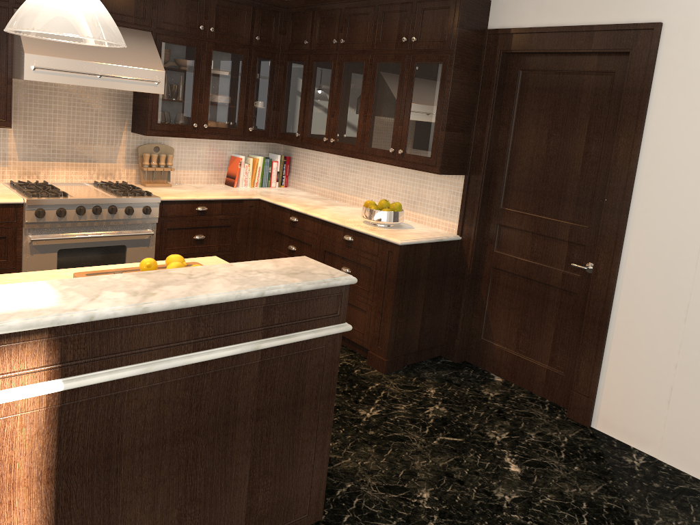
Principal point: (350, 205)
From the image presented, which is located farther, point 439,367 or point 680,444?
point 439,367

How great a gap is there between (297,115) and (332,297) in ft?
10.6

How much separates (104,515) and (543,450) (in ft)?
7.68

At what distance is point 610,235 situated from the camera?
136 inches

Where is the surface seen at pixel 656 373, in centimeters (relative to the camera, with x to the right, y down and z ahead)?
(167, 92, 329)

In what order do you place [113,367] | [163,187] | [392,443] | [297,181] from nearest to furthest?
[113,367] → [392,443] → [163,187] → [297,181]

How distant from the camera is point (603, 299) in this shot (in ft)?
11.5

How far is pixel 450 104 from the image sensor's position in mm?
3973

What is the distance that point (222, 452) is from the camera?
6.62 feet

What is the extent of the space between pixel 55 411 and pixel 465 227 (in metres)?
3.10

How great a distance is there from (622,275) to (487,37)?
5.78 ft

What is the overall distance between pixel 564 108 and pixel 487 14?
2.77 feet

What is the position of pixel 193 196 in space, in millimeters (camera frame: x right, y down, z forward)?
(-1229, -70, 4729)

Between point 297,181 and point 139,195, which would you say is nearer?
point 139,195

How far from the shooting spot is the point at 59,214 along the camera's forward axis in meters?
4.04

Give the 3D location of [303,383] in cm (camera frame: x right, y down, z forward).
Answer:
(-17, 65, 220)

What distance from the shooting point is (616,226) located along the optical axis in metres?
3.43

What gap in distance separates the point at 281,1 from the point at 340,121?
4.31 ft

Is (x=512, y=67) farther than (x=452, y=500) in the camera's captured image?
Yes

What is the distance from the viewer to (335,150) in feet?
15.9

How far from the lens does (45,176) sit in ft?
15.0

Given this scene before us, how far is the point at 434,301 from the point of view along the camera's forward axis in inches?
167

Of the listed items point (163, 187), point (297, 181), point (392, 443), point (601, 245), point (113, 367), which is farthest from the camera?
point (297, 181)
